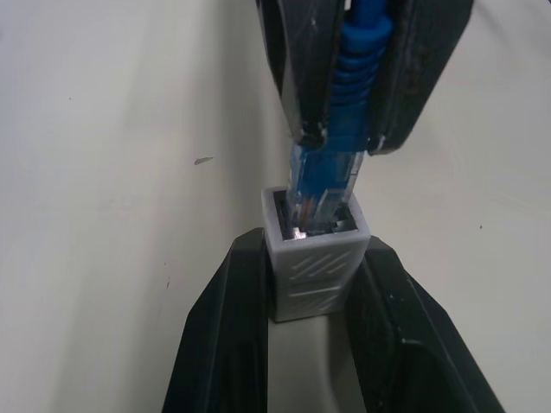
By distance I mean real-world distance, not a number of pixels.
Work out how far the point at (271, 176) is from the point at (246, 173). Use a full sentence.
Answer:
Going straight from the point at (271, 176) to the point at (246, 173) covers 0.9 centimeters.
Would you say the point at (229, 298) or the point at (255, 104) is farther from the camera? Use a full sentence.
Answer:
When the point at (229, 298) and the point at (255, 104) are compared by camera distance, the farther is the point at (255, 104).
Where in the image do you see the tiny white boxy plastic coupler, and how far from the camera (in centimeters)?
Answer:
(316, 253), 7.0 centimeters
